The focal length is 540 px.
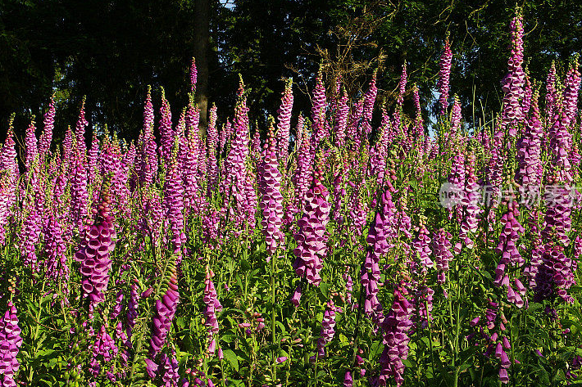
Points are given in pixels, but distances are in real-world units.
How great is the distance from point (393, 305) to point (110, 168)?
409 cm

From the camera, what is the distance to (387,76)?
21.3m

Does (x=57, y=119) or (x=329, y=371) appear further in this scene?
(x=57, y=119)

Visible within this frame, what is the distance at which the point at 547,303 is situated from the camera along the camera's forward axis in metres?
3.25

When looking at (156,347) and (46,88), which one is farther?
(46,88)

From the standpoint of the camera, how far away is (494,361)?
307 centimetres

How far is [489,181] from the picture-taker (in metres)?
5.33

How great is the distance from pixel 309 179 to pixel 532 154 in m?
1.89

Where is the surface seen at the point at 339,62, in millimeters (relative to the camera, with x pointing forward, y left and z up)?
(13434, -1209, 3252)

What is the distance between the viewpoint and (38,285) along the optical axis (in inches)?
192

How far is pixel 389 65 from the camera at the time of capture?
23685mm

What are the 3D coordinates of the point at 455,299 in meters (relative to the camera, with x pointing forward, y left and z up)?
(3.89, -1.18, -0.77)

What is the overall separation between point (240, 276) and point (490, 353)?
7.17ft

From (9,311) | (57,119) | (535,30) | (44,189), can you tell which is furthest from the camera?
(57,119)

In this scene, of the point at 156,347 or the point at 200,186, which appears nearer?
the point at 156,347

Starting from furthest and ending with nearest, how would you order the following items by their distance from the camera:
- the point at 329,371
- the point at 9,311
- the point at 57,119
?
the point at 57,119
the point at 329,371
the point at 9,311

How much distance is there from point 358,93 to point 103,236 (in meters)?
15.0

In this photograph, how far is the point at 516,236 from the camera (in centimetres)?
305

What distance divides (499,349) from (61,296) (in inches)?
119

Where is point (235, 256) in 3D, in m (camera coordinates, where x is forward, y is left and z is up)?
(4.51, 0.46, -0.53)

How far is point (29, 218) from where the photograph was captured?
496 cm

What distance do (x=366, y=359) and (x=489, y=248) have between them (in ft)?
5.11

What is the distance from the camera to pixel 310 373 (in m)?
3.25
